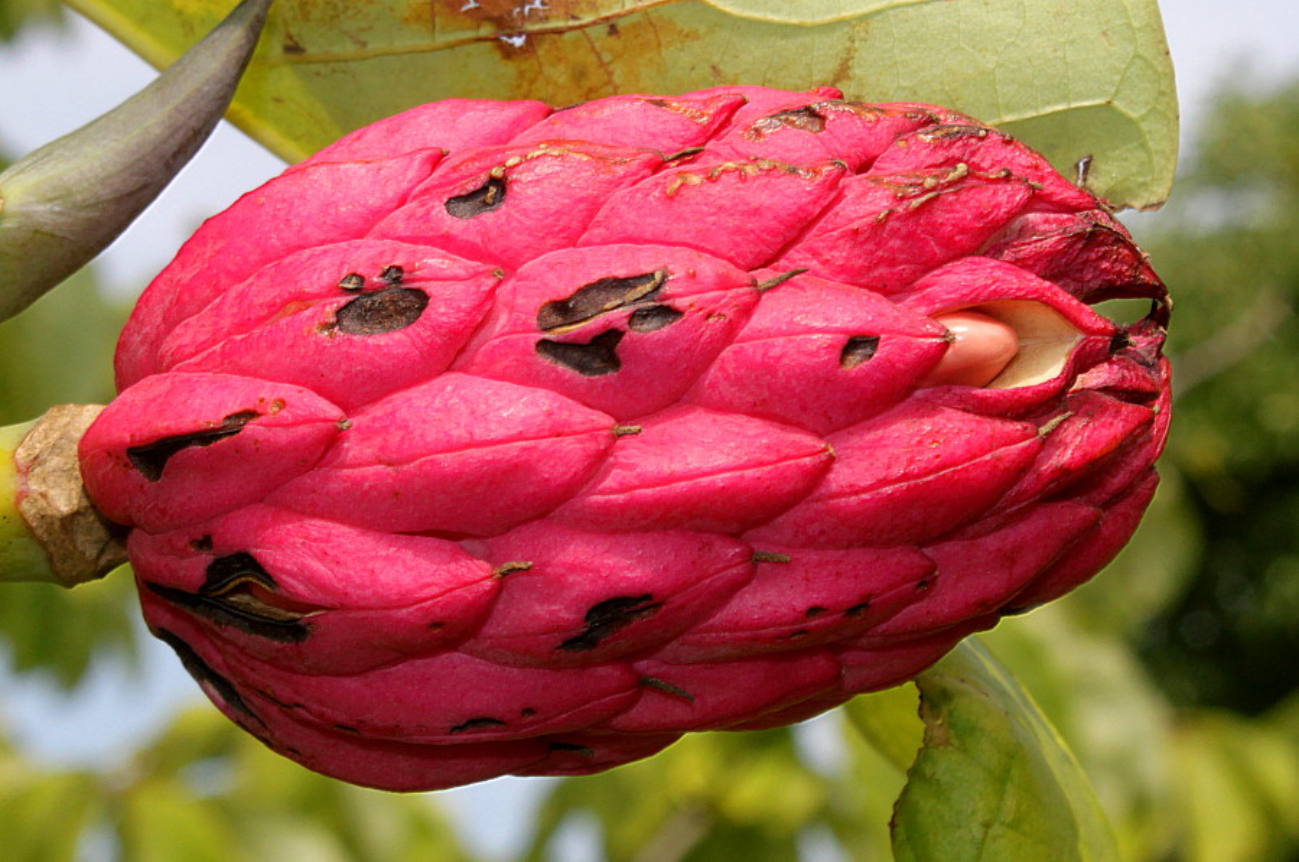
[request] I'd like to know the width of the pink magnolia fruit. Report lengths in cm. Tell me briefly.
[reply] The pink magnolia fruit measures 5.8 centimeters across.
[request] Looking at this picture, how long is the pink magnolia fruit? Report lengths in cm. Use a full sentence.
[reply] At its longest, the pink magnolia fruit measures roughly 9.8 centimeters.
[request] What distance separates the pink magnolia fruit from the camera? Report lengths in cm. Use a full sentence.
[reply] The distance from the camera to the pink magnolia fruit comes out to 18.3 centimeters.
